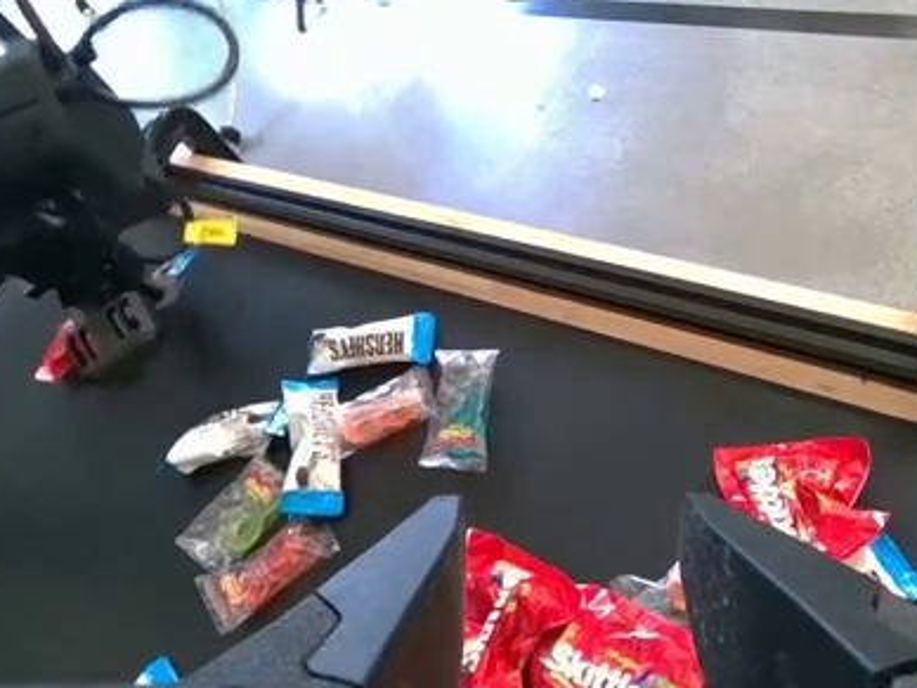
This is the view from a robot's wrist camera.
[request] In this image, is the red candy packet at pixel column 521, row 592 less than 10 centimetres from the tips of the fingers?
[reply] no
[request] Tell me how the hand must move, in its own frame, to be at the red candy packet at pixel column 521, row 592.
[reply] left: 0.6 centimetres, then down: 15.4 centimetres, then forward: 20.4 centimetres
